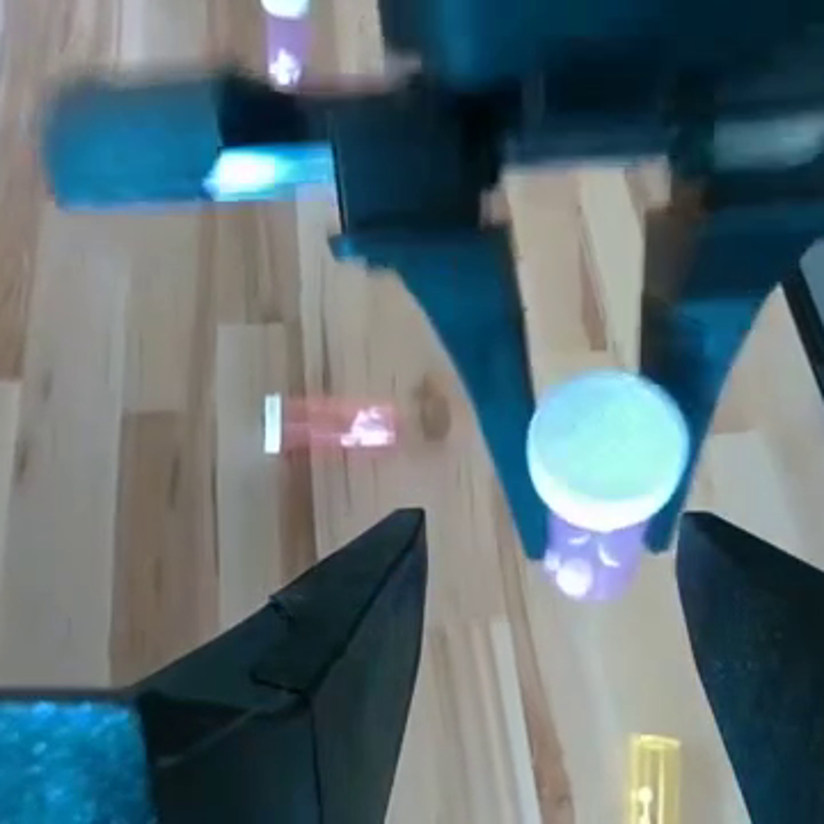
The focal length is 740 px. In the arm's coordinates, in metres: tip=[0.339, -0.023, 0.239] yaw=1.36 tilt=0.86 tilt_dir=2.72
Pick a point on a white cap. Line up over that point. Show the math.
White cap: at (609, 438)
Spot straight below the gripper: (394, 725)
Offset right in the image: about 0.009 m
Offset up in the image: about 0.019 m
Image right, in the arm's axes = (cos(yaw), sin(yaw)) = (cos(1.36), sin(1.36)) = (0.209, 0.978)
Image up, in the arm's axes = (-sin(yaw), cos(yaw)) = (-0.978, 0.209)
Move = offset right * image right + offset up * image up = 0.009 * (0.209, 0.978) + 0.019 * (-0.978, 0.209) = (-0.017, 0.013) m
Target = tip + move = (0.339, -0.023) + (-0.017, 0.013) = (0.322, -0.010) m
Length of the move = sqrt((-0.017)^2 + 0.013^2) = 0.021 m
Already lined up (within 0.02 m)? 0.021 >= 0.02, so no
